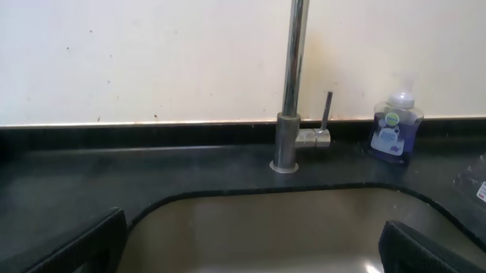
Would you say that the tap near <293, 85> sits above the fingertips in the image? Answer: yes
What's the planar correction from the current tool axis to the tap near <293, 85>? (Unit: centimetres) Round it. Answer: right by 5 cm / down by 4 cm
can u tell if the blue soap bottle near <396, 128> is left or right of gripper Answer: right
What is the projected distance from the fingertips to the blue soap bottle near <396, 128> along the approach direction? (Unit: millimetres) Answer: 340 mm
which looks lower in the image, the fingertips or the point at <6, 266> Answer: the point at <6, 266>
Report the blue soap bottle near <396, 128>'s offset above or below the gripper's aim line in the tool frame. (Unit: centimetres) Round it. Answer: down by 12 cm
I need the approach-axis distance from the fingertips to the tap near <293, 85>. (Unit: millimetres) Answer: 299 mm
